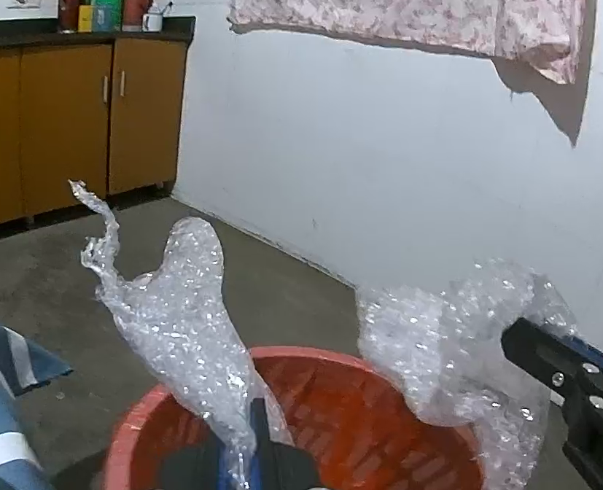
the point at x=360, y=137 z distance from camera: 1.41 metres.
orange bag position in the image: Not in frame.
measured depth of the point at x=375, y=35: 1.28 metres.
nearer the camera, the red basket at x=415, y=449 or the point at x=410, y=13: The red basket at x=415, y=449.
